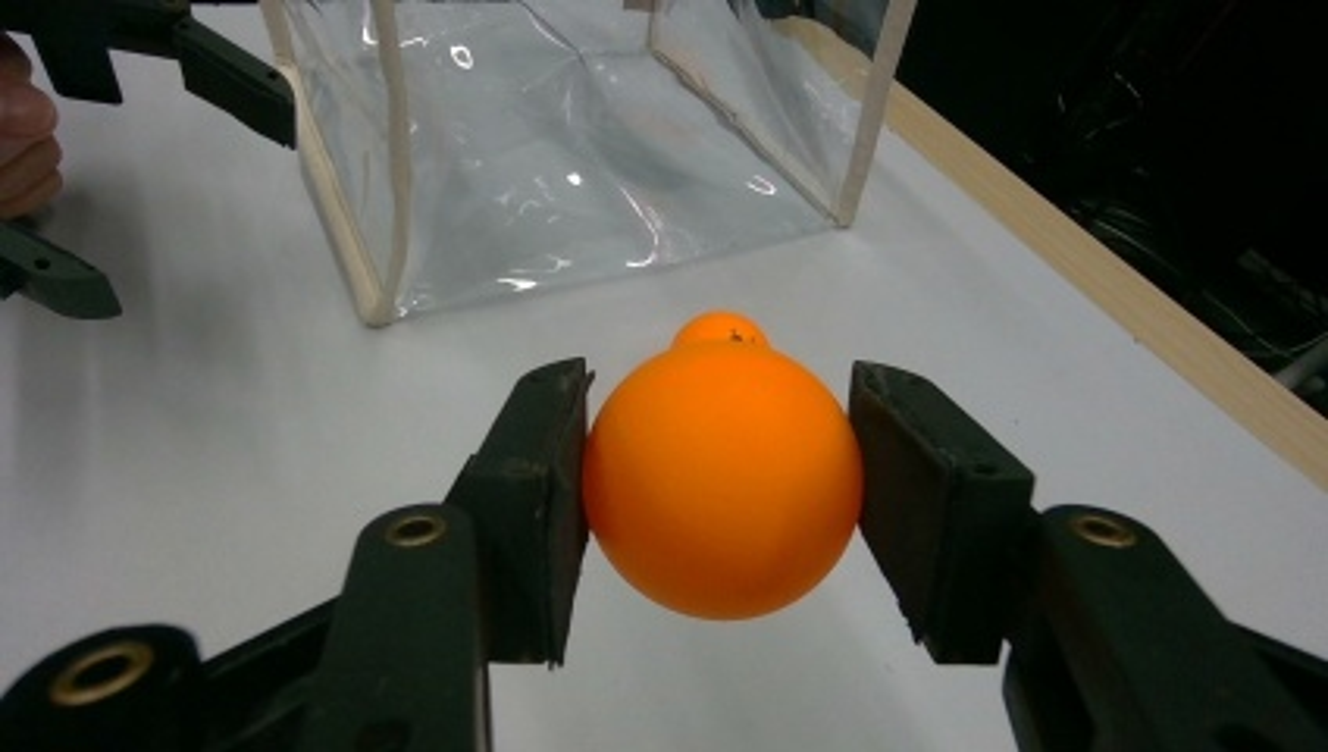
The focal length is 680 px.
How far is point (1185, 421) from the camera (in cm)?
31.3
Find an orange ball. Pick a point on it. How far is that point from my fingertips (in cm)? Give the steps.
Where the fingertips would meet: pixel (716, 414), depth ≈ 11.2 cm
Orange ball: pixel (721, 468), depth ≈ 7.9 cm
Forward = object depth − fingertip depth = 7.9 − 11.2 = -3.3 cm
Right of the fingertips ≈ -0.2 cm
Down from the fingertips ≈ 0.4 cm
Straight-line distance = √(forward² + right² + down²) = √((-3.3)² + (-0.2)² + 0.4²) = 3.3 cm
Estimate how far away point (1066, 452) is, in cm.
28.7
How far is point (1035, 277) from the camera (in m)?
0.37
